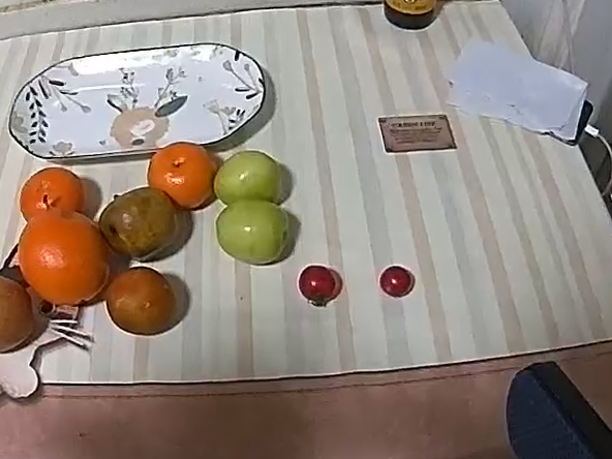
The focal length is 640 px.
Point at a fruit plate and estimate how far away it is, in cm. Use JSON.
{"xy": [122, 103], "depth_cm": 71.3}
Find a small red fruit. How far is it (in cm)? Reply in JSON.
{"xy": [317, 281], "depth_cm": 53.6}
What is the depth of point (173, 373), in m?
0.516
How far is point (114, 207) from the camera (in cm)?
55.4
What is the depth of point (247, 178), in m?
0.583
